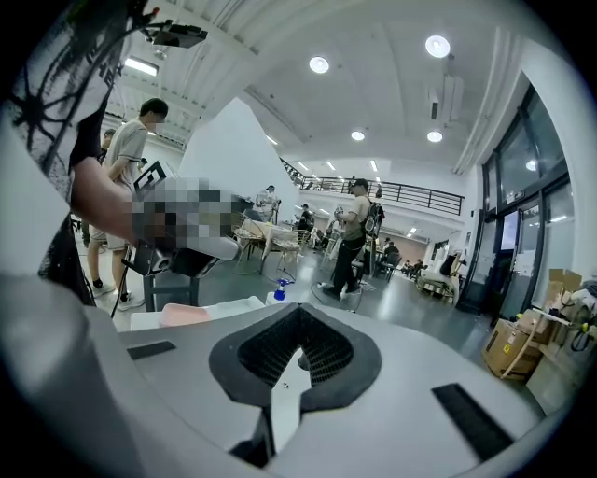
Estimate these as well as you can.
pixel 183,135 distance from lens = 9.8 ft
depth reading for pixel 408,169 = 16.1 ft
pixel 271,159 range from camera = 14.4 ft
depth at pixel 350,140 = 19.3 ft
